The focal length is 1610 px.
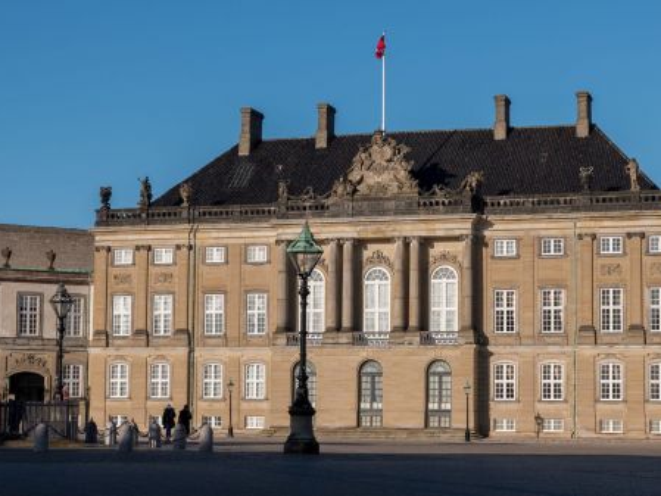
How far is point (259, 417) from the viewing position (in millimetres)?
78404

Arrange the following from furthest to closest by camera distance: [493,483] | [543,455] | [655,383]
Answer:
[655,383] → [543,455] → [493,483]

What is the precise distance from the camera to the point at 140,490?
82.5 feet

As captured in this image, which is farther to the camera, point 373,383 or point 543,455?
point 373,383

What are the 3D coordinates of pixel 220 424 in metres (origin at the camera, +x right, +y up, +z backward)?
(-5.40, -8.65, -79.01)

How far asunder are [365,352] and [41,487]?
1996 inches

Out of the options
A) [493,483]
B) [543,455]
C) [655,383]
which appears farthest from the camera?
[655,383]

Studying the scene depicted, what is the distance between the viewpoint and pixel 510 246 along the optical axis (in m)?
75.0

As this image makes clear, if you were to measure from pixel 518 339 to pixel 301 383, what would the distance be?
109 ft

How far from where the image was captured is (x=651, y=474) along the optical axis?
32.5 metres

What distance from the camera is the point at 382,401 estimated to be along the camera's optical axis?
75.7 m

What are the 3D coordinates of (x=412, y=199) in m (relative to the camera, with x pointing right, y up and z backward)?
(3.85, 2.27, -75.31)

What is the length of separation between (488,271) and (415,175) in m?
6.59

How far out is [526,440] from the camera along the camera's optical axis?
70145 millimetres

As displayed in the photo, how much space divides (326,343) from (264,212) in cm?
741

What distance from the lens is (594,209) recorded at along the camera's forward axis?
73321 millimetres

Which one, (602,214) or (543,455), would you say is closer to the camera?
(543,455)

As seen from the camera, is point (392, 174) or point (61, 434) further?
point (392, 174)

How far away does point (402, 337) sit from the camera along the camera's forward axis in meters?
75.0

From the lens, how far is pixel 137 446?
5378 cm

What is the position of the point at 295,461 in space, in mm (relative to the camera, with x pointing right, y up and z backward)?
(-820, -4958, -37464)

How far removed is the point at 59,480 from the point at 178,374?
52.5m

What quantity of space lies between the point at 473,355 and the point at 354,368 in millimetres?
5943
